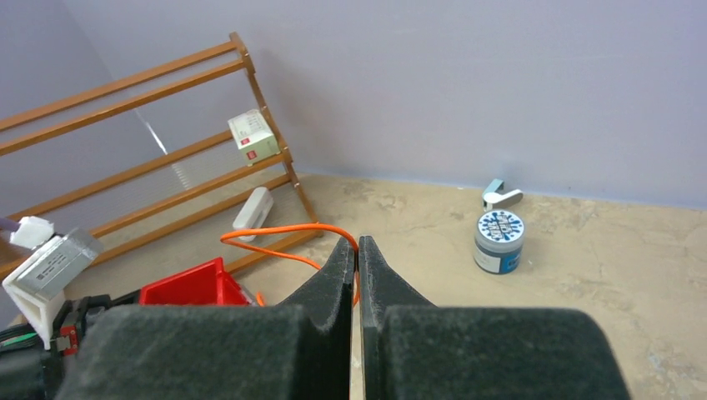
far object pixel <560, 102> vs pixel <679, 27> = Pixel <560, 102>.
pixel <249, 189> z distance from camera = 75cm.
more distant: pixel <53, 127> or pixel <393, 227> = Pixel <393, 227>.
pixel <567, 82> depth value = 48cm.
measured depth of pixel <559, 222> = 56cm.
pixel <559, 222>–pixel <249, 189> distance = 58cm.
